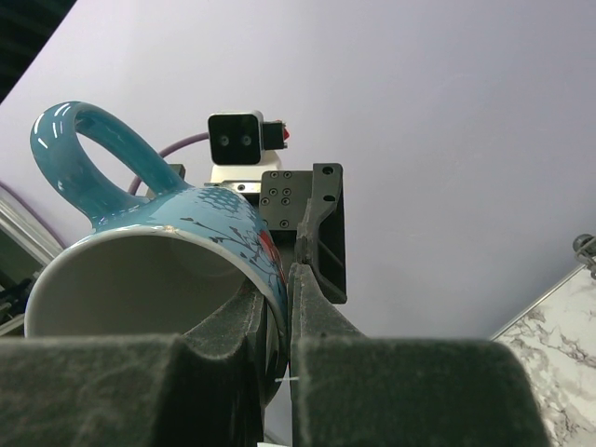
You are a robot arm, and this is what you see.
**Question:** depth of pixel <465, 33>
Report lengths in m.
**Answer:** Roughly 0.570 m from the viewpoint.

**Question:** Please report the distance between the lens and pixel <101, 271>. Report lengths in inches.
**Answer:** About 5.2 in.

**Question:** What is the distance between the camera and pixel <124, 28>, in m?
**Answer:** The camera is 0.619 m from pixel <124, 28>.

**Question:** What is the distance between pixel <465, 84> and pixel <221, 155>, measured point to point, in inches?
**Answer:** About 18.5 in apart.

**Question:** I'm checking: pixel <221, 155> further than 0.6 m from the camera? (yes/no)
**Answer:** No.

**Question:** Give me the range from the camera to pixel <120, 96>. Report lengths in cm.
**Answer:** Looks like 64.5 cm.

